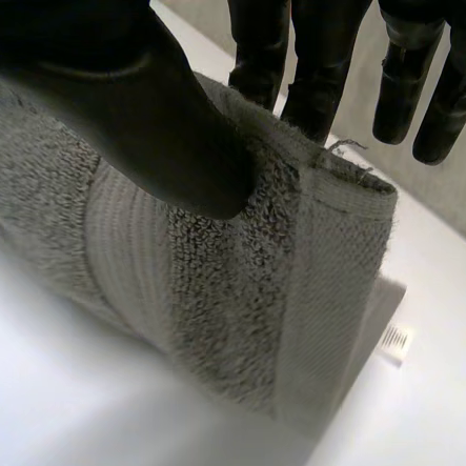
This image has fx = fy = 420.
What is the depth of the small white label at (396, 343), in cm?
36.2
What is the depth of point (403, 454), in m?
0.260
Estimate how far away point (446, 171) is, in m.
0.647
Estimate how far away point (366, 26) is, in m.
0.670
